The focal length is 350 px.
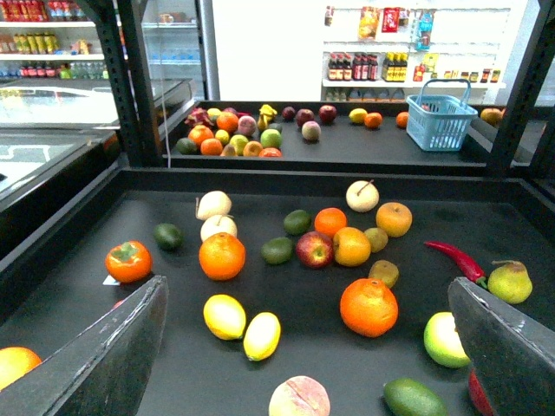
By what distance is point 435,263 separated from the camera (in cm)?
79.7

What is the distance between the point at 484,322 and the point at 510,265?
741 mm

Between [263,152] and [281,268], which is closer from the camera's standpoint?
[281,268]

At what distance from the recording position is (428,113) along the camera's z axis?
4.717 ft

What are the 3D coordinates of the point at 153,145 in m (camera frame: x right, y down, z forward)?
(-0.409, -0.220, 1.131)

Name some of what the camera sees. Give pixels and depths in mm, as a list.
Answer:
- avocado (414, 398): 476 mm
- blue basket (442, 120): 1452 mm
- shelf (338, 373): 561 mm
- red chili (455, 257): 794 mm
- persimmon (128, 262): 702 mm

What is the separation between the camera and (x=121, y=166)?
1140 mm

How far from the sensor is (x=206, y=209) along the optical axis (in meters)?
0.945

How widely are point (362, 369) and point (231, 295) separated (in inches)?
11.48

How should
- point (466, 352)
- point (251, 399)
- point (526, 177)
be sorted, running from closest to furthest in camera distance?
1. point (466, 352)
2. point (251, 399)
3. point (526, 177)

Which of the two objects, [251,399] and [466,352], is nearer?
[466,352]

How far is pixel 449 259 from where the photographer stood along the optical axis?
81.0 centimetres

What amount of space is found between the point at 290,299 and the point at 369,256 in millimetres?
238

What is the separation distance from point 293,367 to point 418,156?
115.1 cm

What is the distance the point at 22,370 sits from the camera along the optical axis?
19.06 inches

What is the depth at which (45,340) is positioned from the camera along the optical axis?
2.021 ft

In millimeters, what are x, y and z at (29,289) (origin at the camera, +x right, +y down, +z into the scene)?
(-515, 162, 710)

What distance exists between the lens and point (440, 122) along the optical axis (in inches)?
57.25
